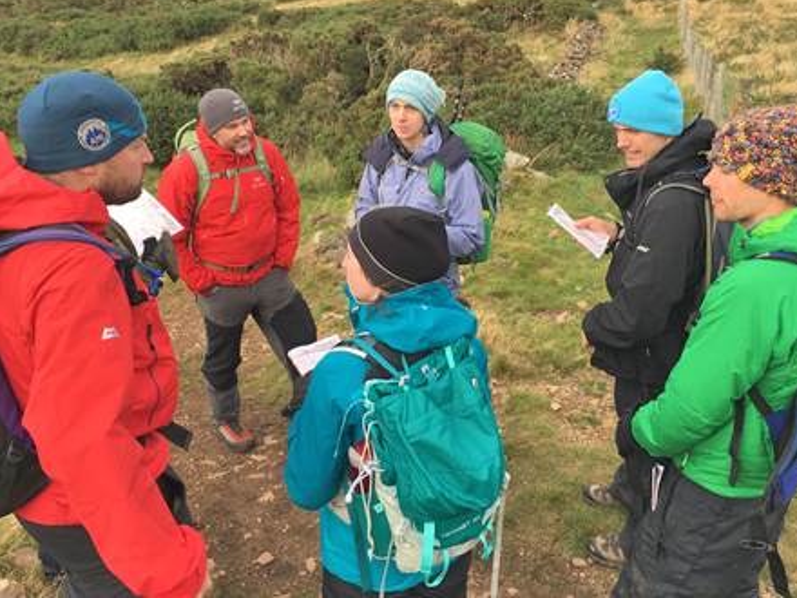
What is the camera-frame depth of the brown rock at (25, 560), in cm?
330.1
